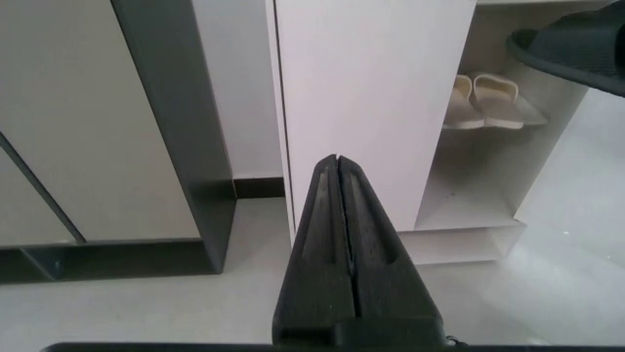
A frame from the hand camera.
**Question:** Distance from the pale floor at column 244, row 254 to the spot at column 228, row 49? Reply in plain English.
**Answer:** Close to 46.5 centimetres.

**Question:** How far into the scene is the pale floor at column 244, row 254, counting from the camera? Reply in plain English.
**Answer:** 76.3 centimetres or so.

**Question:** What depth would a depth sensor at the camera report for the spot at column 174, row 237? Reply in plain English.
**Answer:** The camera is 62.7 centimetres from the spot at column 174, row 237.

**Question:** How far away from the viewer does the spot at column 94, row 208 sit? Reply in plain English.
**Answer:** It's 57.0 centimetres away.

**Question:** How much distance separates the camera from the spot at column 100, row 194? Reply in plain English.
**Answer:** Close to 54.9 centimetres.

